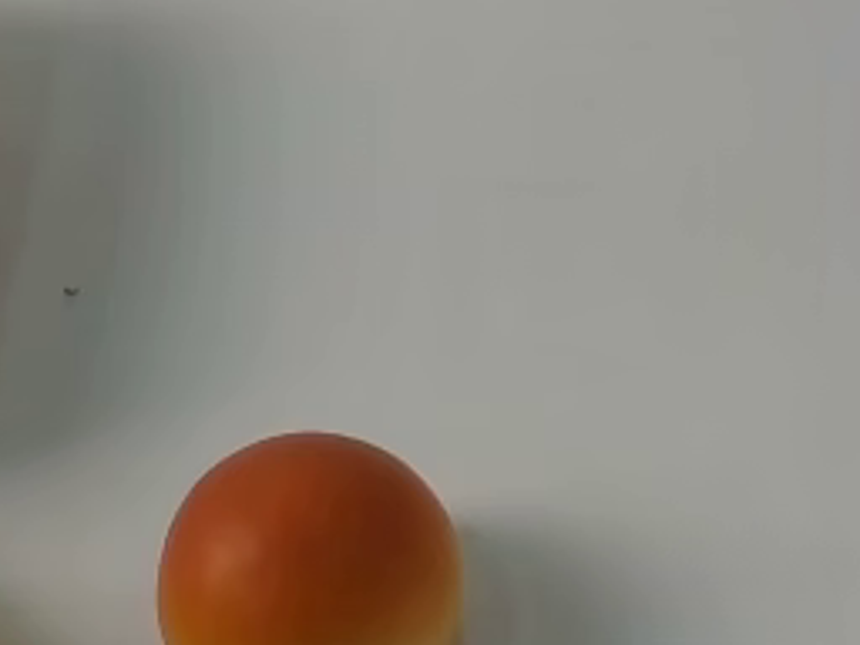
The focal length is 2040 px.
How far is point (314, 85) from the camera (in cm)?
59.3
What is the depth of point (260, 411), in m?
0.510
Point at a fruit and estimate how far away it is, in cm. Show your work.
Location: (310, 579)
Endpoints: (159, 589), (461, 589)
Span in the image = 461 − 159 = 302 px
Physical span ≈ 6.4 cm
Depth = focal length × physical span ÷ span in the image = 2040 × 6.4 ÷ 302 = 43.2 cm
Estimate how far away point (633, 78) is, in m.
0.586
